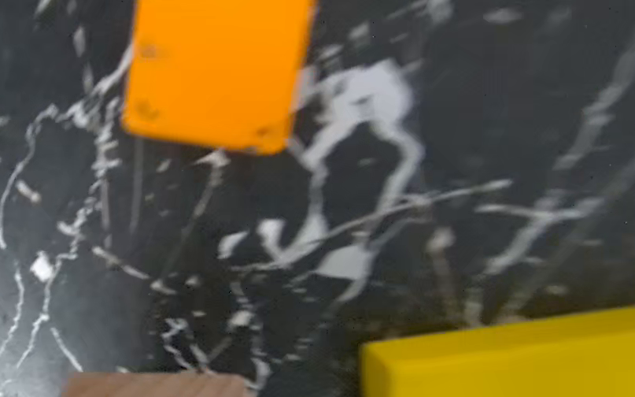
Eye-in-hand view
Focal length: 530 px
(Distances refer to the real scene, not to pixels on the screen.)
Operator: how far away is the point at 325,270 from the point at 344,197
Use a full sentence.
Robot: The 3D distance between the point at 344,197 and the point at 325,270 comes to 1.4 centimeters.
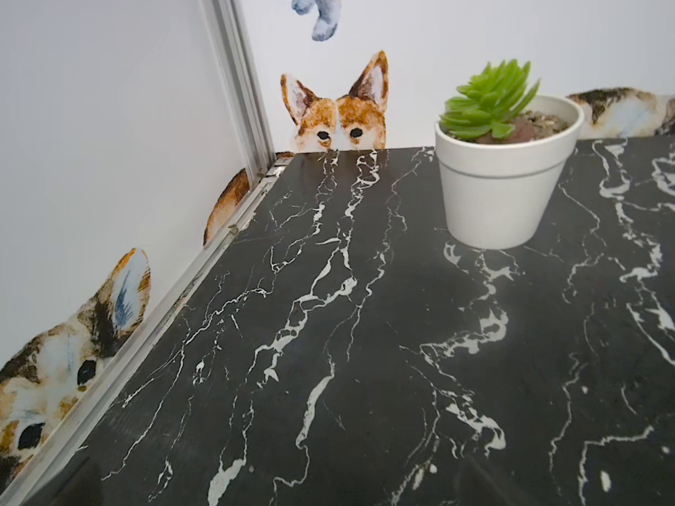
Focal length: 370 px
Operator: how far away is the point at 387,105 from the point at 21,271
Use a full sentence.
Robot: The 3D distance between the point at 21,271 and the point at 387,105 comes to 42.8 centimeters.
